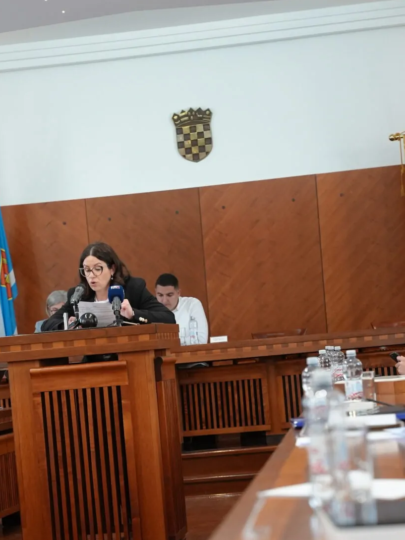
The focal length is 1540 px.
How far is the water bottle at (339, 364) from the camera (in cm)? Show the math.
Edge pixels: (339, 346), (339, 381)
True size across the view: about 18.4 cm
Apparent size = 381 - 346 = 35 px
Distance from the camera = focal length * true size / apparent size = 1540 * 18.4 / 35 = 809.6 cm
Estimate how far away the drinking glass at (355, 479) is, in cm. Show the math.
Edge pixels: (346, 419), (353, 526)
True size across the view: about 15.0 cm
Apparent size = sqrt((353 - 346)^2 + (526 - 419)^2) = 107 px
Distance from the camera = focal length * true size / apparent size = 1540 * 15.0 / 107 = 215.9 cm
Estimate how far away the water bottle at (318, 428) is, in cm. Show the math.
Edge pixels: (319, 367), (319, 507)
True size across the view: about 21.7 cm
Apparent size = 507 - 367 = 140 px
Distance from the camera = focal length * true size / apparent size = 1540 * 21.7 / 140 = 238.7 cm
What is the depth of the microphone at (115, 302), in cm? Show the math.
Edge pixels: (116, 284), (116, 325)
True size across the view: about 19.5 cm
Apparent size = 325 - 284 = 41 px
Distance from the camera = focal length * true size / apparent size = 1540 * 19.5 / 41 = 732.4 cm
